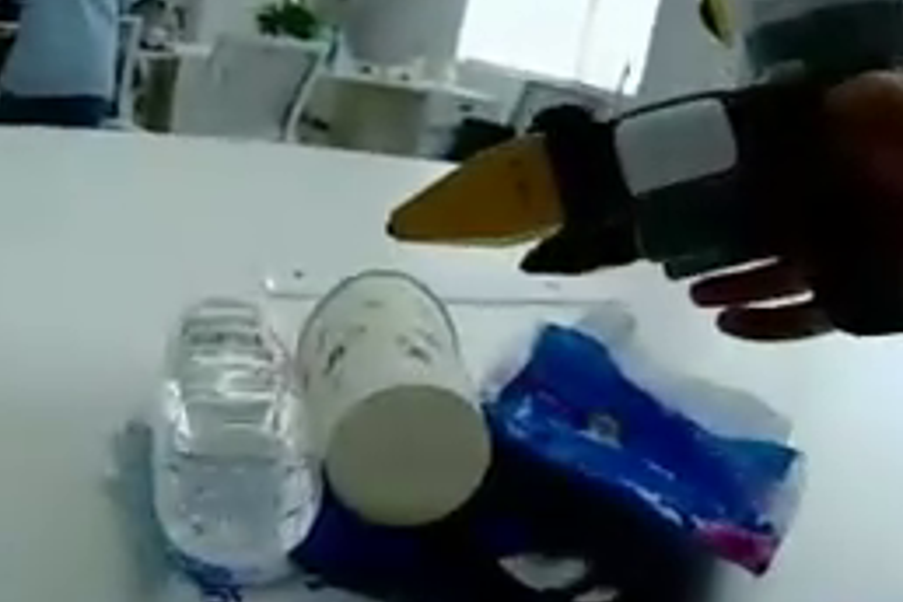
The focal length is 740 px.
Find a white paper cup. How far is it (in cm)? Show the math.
Position in the image: (390, 397)
Opposite edges: (308, 427), (467, 374)
Span in pixels = √((467 − 308)² + (427 − 374)²) = 168 px
Actual span ≈ 5.3 cm
Distance from the camera = focal length × actual span / span in pixels = 740 × 5.3 / 168 = 23.3 cm
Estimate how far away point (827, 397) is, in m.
0.511
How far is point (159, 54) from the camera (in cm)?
291.6
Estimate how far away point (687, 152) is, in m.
0.181
